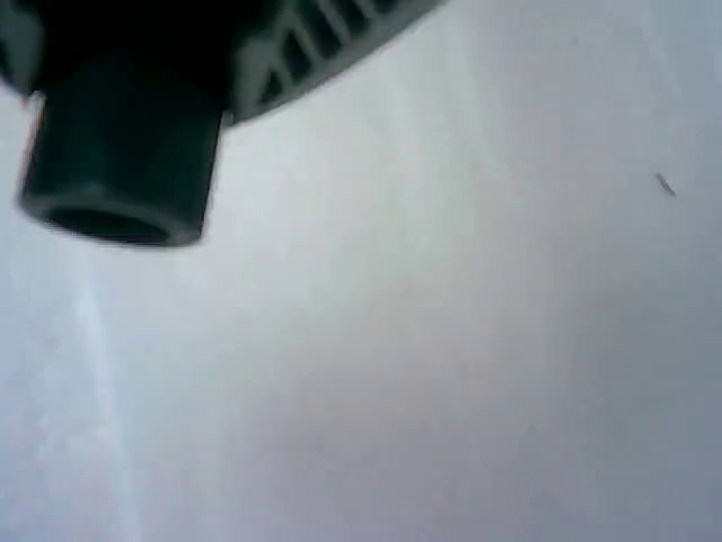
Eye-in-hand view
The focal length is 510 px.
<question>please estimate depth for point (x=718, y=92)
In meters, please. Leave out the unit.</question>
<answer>0.200</answer>
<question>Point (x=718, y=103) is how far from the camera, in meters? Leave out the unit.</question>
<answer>0.200</answer>
